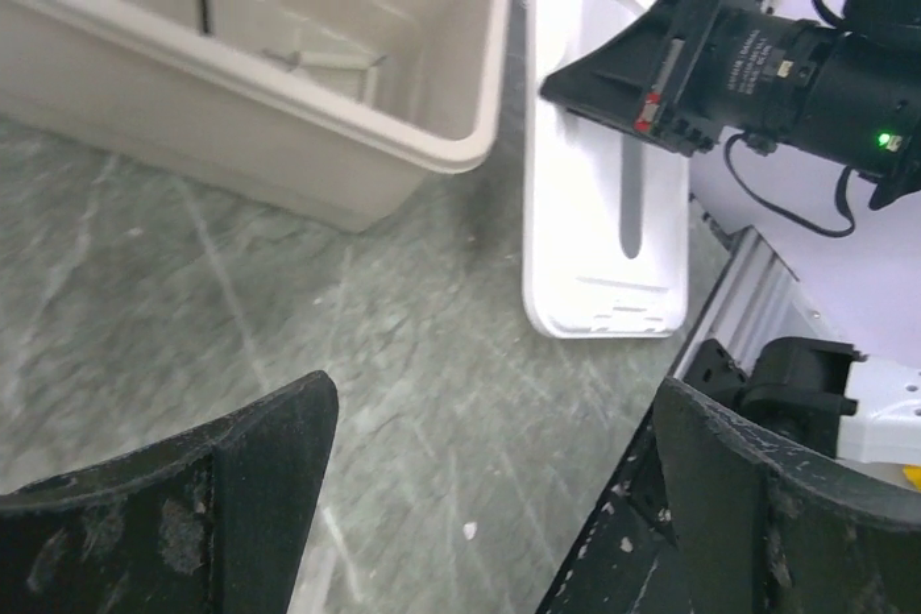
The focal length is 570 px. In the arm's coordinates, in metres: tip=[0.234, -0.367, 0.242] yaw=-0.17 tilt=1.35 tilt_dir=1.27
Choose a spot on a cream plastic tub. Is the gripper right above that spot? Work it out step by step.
Cream plastic tub: pixel (306, 108)
Where the gripper would land: (298, 486)
Offset right in the image ≈ -0.051 m
Offset up in the image ≈ 0.139 m
Image right, in the arm's axes = (cos(yaw), sin(yaw)) = (cos(-0.17), sin(-0.17)) = (0.986, -0.169)
Image up, in the arm's axes = (-sin(yaw), cos(yaw)) = (0.169, 0.986)
Move = offset right × image right + offset up × image up = -0.051 × (0.986, -0.169) + 0.139 × (0.169, 0.986) = (-0.027, 0.146) m
Goal = tip + move = (0.234, -0.367) + (-0.027, 0.146) = (0.207, -0.221) m
Length of the move = √((-0.027)² + 0.146²) = 0.148 m
Lined up (within 0.02 m)? 0.148 ≥ 0.02, so no
